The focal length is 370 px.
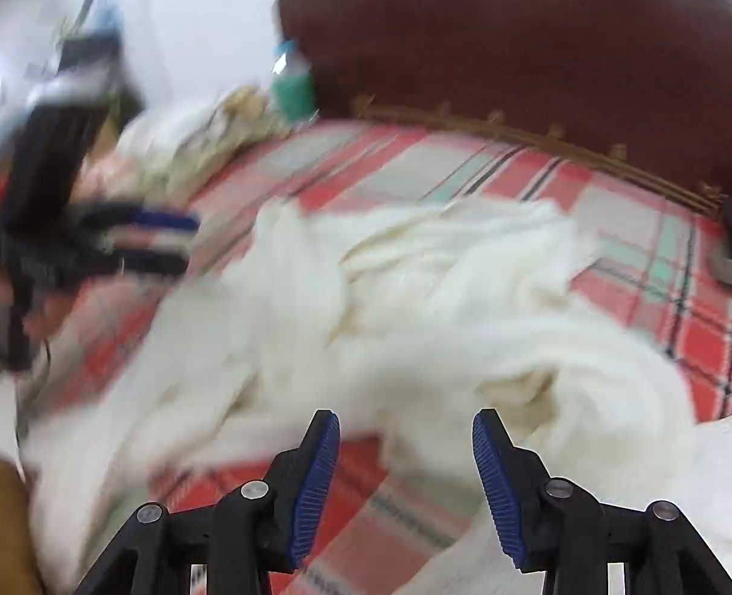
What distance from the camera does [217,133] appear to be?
43.6 cm

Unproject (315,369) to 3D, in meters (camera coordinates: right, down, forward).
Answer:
(-0.030, 0.043, 0.217)

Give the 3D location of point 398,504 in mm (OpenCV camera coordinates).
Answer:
(14, 99, 159)

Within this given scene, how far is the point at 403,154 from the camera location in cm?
40.9

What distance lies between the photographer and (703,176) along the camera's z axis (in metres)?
0.246

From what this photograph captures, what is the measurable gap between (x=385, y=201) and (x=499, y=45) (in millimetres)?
232

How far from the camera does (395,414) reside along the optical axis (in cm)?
19.1

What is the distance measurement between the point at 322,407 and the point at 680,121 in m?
0.408

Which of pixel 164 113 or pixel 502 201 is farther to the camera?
pixel 164 113

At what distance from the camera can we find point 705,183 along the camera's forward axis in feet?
0.809

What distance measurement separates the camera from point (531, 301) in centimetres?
20.9

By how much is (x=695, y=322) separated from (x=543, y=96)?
287mm

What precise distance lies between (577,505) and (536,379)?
0.126 meters

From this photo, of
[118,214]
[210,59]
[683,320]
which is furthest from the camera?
[210,59]

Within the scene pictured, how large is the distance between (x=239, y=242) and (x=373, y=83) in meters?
0.321

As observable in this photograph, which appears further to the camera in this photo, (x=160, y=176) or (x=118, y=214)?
(x=160, y=176)

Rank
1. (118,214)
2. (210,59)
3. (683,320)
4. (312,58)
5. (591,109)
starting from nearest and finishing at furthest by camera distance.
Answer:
1. (683,320)
2. (118,214)
3. (591,109)
4. (312,58)
5. (210,59)

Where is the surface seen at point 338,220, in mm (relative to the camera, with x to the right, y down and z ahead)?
(-25, -68, 320)

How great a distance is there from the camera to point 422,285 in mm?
238

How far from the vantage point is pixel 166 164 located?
1.346ft

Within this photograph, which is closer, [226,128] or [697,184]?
[697,184]

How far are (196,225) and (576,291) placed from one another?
0.978 feet

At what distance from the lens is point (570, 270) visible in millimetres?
237
